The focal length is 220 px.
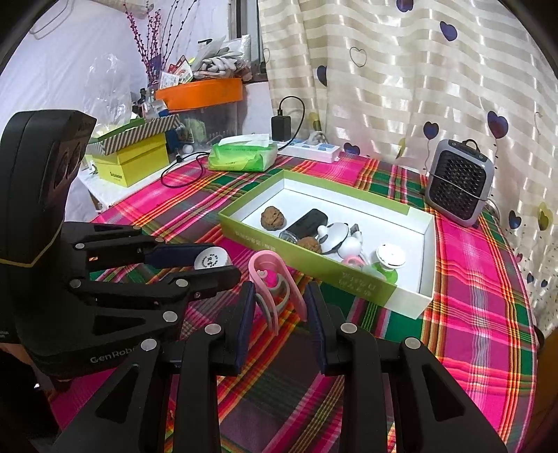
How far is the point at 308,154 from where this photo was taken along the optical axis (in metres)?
0.472

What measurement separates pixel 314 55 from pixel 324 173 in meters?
0.336

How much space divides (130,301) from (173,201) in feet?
0.973

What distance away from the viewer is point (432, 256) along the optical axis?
185mm

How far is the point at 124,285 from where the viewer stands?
0.282ft

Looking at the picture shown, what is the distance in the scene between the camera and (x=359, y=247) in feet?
0.717

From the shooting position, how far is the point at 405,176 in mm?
428

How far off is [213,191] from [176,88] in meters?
0.379

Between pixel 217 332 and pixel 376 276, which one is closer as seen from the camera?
pixel 217 332

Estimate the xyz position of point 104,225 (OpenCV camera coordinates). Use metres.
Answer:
(-0.138, -0.007, 0.129)

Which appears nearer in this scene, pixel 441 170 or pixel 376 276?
pixel 376 276

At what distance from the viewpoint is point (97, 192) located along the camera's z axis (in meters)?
0.425

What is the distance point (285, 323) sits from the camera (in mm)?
174

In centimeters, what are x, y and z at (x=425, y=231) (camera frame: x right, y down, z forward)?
(20.6, -0.3, 25.0)

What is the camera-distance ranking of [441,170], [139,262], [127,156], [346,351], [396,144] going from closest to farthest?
[346,351], [139,262], [441,170], [127,156], [396,144]

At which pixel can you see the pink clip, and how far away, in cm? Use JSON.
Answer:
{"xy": [296, 297], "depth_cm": 11.2}

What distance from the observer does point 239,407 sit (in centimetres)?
11.6

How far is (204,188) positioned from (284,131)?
0.854 feet
